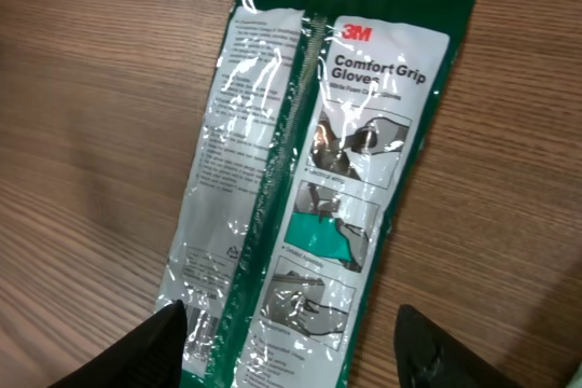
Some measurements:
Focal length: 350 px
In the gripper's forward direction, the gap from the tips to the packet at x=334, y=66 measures 132 mm.
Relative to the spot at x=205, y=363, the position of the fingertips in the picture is higher.
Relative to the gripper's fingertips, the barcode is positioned 56 mm left, 99 mm down and 98 mm forward.
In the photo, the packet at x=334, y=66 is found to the right of the gripper.
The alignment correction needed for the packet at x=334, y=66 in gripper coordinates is 24 mm right and 55 mm up.
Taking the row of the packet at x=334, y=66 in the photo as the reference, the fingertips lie below it.
